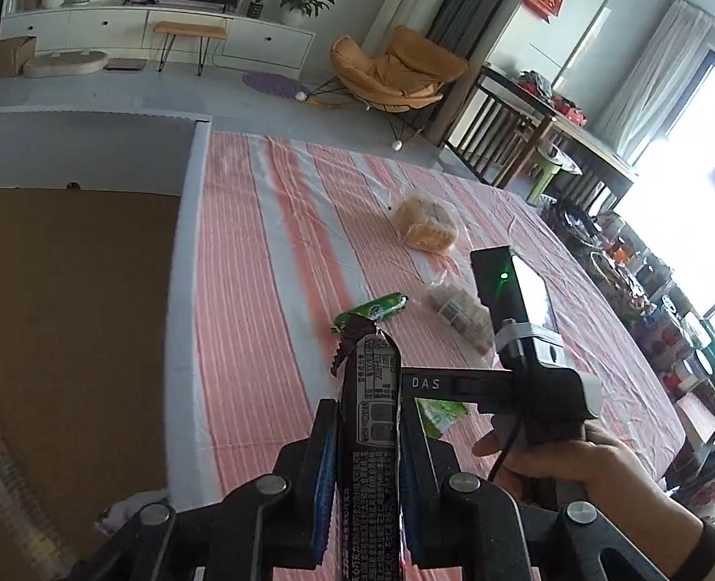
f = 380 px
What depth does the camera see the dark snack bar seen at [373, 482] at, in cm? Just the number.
9.2
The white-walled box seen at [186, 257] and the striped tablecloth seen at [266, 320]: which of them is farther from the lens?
striped tablecloth
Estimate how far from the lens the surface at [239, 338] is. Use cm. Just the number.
31.7
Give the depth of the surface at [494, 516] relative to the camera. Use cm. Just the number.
6.2
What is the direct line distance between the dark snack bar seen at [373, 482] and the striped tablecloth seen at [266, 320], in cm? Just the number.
26.6
